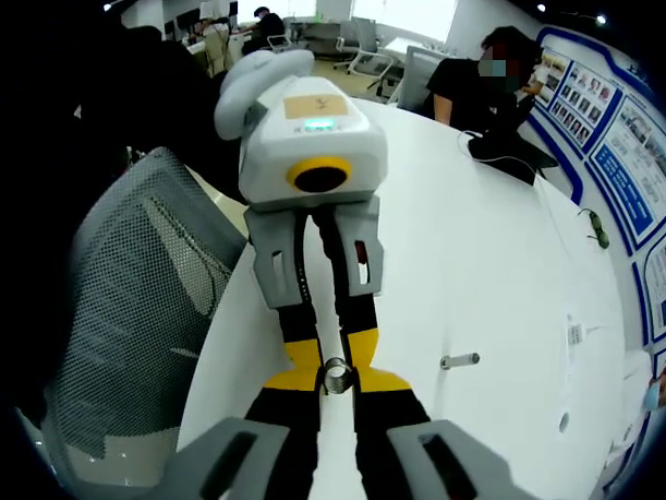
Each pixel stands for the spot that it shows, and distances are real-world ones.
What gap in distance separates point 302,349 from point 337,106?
0.128m

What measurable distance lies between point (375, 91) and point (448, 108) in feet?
5.236

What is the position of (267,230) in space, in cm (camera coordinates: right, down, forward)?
(-3.9, -1.1, 13.2)

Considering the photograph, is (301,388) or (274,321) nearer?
(301,388)

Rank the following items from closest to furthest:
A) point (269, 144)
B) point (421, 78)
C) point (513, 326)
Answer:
point (269, 144) → point (513, 326) → point (421, 78)

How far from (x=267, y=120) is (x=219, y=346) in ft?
0.745

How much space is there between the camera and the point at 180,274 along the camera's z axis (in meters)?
0.210

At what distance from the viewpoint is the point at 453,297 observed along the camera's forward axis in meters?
0.262

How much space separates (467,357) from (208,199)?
0.315 m

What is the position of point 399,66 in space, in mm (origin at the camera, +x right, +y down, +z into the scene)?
(567, -1627, 1480)

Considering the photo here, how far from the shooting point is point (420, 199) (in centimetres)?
34.2

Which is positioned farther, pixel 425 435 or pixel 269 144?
pixel 269 144

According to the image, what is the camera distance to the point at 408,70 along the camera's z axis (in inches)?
30.47

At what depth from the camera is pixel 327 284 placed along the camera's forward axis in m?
0.259

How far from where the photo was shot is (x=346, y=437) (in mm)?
175

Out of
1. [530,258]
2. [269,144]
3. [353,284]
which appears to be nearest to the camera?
[269,144]

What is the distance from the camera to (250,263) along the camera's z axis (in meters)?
0.264

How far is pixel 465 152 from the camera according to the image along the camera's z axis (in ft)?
1.466

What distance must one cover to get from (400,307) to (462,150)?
0.433m

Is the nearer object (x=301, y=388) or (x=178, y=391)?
(x=301, y=388)

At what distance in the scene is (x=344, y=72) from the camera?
2.605m

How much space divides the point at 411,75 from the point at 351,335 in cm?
111.5

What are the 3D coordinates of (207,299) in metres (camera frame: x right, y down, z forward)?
(-0.155, 0.060, 0.250)
